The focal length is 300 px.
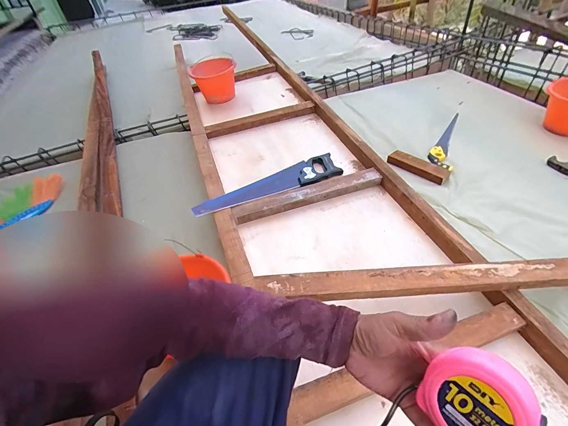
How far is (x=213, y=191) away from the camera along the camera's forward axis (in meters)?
0.994

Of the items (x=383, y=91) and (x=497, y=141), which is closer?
(x=497, y=141)

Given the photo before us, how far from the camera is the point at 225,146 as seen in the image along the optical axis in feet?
4.111

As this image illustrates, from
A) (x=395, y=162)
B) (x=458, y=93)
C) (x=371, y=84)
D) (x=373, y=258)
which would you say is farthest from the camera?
(x=371, y=84)

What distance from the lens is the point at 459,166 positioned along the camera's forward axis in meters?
1.119

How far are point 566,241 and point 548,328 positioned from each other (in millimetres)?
407

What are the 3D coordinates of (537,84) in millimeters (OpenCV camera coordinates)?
(1221, -621, 1436)

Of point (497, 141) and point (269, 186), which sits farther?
point (497, 141)

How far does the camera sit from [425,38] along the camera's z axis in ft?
6.689

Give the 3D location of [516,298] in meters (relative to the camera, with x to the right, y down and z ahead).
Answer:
(0.513, 0.189, 0.659)

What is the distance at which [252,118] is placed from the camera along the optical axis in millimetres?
1341

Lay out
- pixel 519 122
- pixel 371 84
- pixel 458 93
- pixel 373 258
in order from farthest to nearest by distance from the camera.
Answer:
pixel 371 84, pixel 458 93, pixel 519 122, pixel 373 258

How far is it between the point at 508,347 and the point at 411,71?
63.71 inches

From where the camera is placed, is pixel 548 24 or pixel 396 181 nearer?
pixel 396 181

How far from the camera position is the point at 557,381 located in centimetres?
58.6

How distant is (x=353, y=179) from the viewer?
98.8cm

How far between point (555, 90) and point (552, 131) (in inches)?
6.32

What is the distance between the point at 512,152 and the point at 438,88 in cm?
63.3

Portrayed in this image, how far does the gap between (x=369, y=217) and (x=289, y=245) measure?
0.903 ft

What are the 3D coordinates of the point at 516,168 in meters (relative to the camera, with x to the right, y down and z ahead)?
(0.847, -0.164, 1.088)

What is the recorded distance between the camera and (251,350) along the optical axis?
0.333 m

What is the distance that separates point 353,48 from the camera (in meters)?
2.176

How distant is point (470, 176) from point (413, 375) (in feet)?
3.197
